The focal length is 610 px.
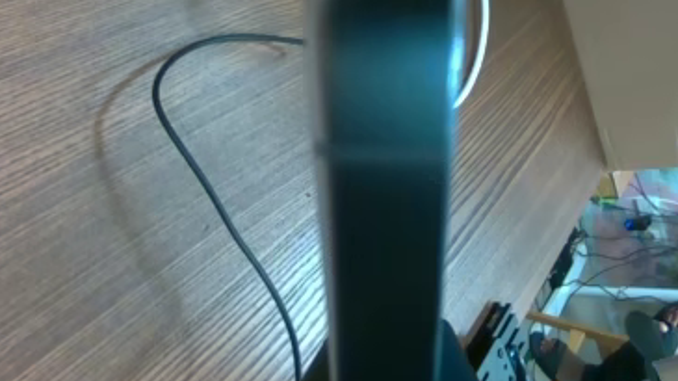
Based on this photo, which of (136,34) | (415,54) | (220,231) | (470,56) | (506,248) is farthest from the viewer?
(506,248)

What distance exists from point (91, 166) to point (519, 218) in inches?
19.24

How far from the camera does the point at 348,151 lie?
48 millimetres

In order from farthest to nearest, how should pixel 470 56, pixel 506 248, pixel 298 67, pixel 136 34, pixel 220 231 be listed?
1. pixel 506 248
2. pixel 470 56
3. pixel 298 67
4. pixel 220 231
5. pixel 136 34

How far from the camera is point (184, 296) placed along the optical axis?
385mm

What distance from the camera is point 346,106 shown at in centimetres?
4.6

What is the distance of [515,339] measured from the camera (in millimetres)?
619

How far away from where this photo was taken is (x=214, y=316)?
1.312 ft

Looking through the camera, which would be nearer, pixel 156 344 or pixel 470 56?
pixel 156 344

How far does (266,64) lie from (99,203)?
15.2 cm

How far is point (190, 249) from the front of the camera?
38.8 cm

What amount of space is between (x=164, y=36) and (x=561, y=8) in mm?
613

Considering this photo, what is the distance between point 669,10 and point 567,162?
0.24 metres

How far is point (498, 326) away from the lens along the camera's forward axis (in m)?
0.60

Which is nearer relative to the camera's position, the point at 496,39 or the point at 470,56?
the point at 470,56

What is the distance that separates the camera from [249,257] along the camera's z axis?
1.369ft

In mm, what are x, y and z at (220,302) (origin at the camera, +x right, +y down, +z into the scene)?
(-75, 71, 403)

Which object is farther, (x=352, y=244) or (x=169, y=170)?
(x=169, y=170)

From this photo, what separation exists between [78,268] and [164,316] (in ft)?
0.20

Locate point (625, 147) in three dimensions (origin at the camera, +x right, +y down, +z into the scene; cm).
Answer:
(42.9, -6.3, 86.5)

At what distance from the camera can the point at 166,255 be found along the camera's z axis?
37.7 centimetres

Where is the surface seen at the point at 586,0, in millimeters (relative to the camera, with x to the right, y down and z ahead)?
(338, -258, 777)

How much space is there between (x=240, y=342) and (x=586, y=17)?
64.9 centimetres
